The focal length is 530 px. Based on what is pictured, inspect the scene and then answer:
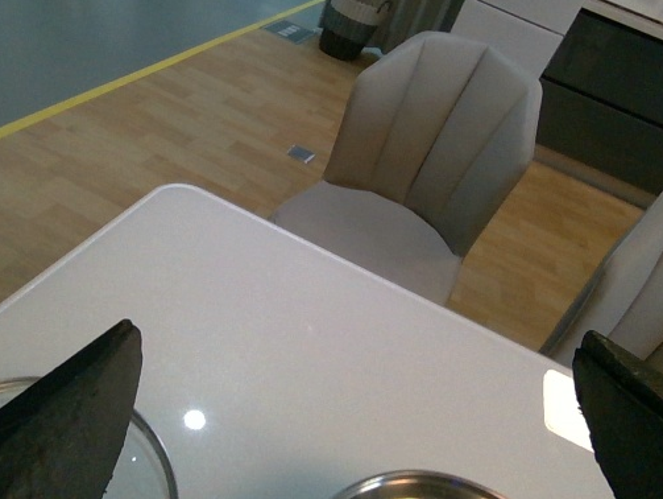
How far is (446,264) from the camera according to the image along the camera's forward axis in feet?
4.381

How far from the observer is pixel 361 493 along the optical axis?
0.332 meters

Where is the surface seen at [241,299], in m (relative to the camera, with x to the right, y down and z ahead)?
(-0.107, 0.059, 0.627)

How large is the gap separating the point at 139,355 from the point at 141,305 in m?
0.503

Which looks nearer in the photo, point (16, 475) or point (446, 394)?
point (16, 475)

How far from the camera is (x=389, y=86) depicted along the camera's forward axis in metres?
1.328

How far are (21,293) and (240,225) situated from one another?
0.290m

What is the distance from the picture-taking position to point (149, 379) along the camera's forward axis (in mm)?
506

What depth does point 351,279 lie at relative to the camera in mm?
715

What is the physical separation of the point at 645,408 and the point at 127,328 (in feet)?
0.283

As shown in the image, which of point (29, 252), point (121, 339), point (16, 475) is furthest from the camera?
point (29, 252)

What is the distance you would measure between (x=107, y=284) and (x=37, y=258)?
1.152 m

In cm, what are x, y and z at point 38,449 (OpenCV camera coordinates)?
(-3.8, 2.6, 6.7)

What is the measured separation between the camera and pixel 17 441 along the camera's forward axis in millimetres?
66

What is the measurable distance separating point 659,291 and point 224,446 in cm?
91.5

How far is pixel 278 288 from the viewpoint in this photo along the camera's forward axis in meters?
0.660

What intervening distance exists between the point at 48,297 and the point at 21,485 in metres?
0.538

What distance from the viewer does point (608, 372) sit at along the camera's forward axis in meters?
0.092

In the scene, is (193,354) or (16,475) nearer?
(16,475)

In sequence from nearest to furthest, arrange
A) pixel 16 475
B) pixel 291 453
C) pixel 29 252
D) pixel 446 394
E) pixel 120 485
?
pixel 16 475, pixel 120 485, pixel 291 453, pixel 446 394, pixel 29 252

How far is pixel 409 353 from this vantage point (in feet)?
2.126

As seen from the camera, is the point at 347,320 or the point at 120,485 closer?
the point at 120,485

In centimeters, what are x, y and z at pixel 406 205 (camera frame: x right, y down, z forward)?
(21.1, -12.6, 150.0)
